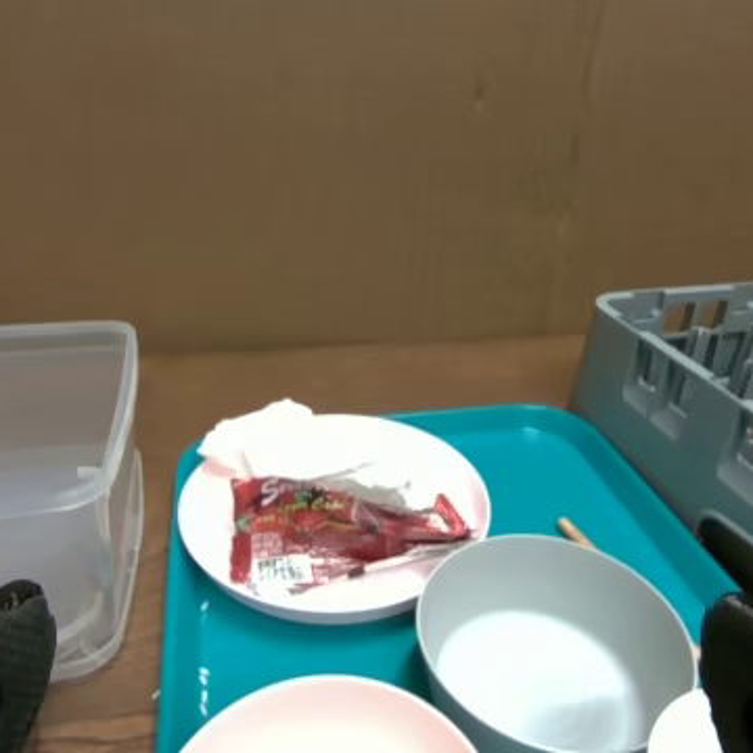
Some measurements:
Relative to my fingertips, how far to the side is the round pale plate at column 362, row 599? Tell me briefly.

0.009 m to the left or so.

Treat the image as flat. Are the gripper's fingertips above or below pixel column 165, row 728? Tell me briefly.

In the image, the gripper's fingertips are above pixel column 165, row 728.

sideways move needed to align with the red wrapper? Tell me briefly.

Estimate: 0.038 m to the left.

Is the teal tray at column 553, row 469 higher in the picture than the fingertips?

Yes.

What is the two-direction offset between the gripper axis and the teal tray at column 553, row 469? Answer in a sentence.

The in-plane displacement from the gripper axis to the teal tray at column 553, row 469 amounts to 0.123 m to the right and 0.198 m down.

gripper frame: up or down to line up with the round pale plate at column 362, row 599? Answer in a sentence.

For pointing at the round pale plate at column 362, row 599, the required vertical shift in the gripper frame is down.

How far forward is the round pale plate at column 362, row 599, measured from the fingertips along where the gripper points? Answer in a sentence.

I'd say 0.205 m.

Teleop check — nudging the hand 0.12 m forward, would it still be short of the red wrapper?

Yes.

